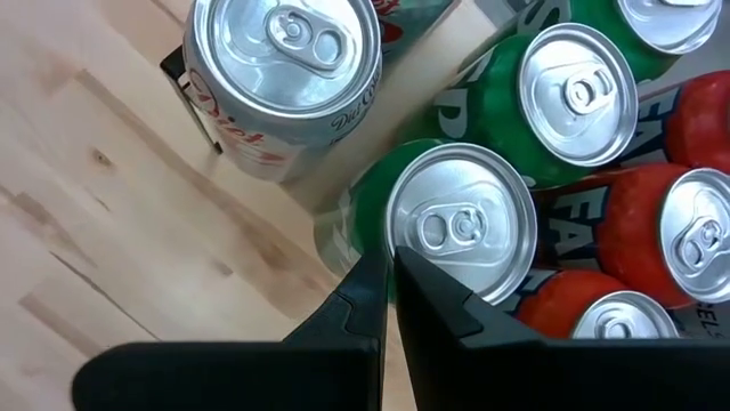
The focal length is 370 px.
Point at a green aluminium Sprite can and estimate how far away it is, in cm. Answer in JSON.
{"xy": [541, 104], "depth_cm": 13.2}
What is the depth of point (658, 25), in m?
0.148
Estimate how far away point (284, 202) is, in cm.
36.9
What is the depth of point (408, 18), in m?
0.144
